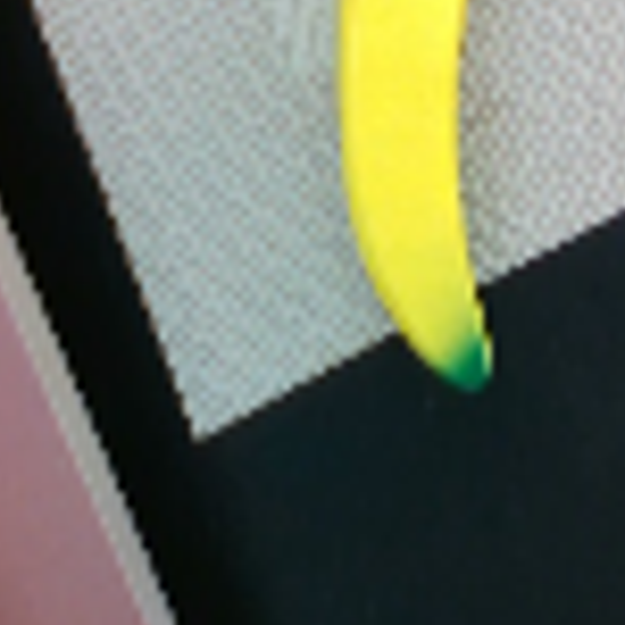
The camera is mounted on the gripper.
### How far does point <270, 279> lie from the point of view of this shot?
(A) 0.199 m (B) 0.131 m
(A) 0.199 m

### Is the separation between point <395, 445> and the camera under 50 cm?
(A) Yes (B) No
(A) Yes

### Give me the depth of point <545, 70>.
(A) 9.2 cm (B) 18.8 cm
(B) 18.8 cm

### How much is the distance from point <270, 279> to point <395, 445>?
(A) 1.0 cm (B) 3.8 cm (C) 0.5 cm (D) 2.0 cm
(B) 3.8 cm

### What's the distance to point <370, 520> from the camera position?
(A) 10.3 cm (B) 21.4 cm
(B) 21.4 cm

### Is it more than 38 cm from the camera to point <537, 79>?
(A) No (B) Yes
(A) No

